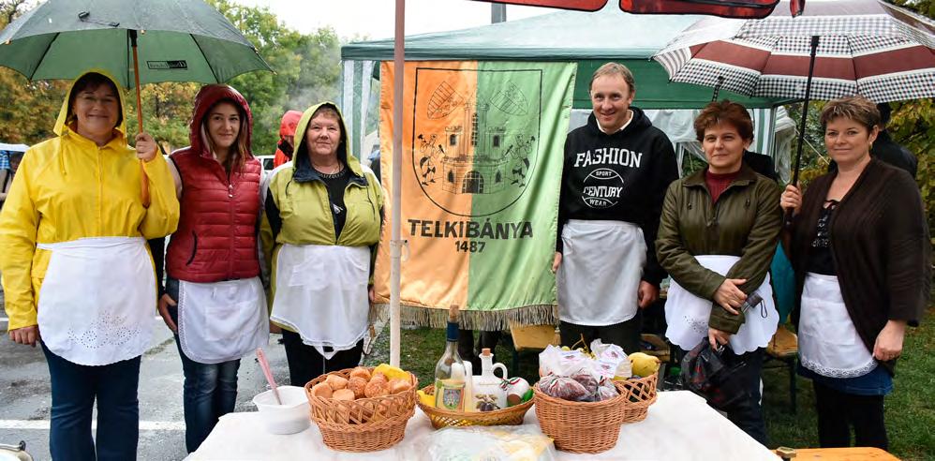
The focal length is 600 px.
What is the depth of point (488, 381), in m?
1.774
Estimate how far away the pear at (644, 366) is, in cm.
198.6
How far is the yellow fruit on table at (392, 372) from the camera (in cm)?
185.0
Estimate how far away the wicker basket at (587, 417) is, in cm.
166.8
